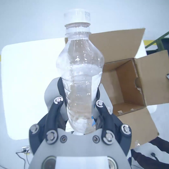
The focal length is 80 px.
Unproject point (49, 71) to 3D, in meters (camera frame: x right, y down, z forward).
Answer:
(-0.215, -0.084, 0.459)

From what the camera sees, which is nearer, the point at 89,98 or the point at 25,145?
the point at 89,98

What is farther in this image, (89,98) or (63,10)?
(63,10)

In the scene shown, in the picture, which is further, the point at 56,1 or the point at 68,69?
the point at 56,1

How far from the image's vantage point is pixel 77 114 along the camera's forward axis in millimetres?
108

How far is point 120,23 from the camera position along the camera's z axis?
129.4 cm

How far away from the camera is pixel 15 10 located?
1.063 metres

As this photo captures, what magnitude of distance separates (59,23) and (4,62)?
1.108 metres

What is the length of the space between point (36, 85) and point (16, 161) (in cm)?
131.1

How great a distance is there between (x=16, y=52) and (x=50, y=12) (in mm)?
1206

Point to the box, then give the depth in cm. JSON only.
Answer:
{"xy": [125, 83], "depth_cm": 45.4}

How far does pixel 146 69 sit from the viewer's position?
33.4 cm

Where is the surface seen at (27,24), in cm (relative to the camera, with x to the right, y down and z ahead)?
(-88.8, -92.4, 107.1)

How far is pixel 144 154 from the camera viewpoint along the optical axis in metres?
1.105

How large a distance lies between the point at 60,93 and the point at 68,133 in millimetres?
50

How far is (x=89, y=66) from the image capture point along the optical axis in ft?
0.275

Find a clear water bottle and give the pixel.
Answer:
(80, 63)

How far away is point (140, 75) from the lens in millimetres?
345
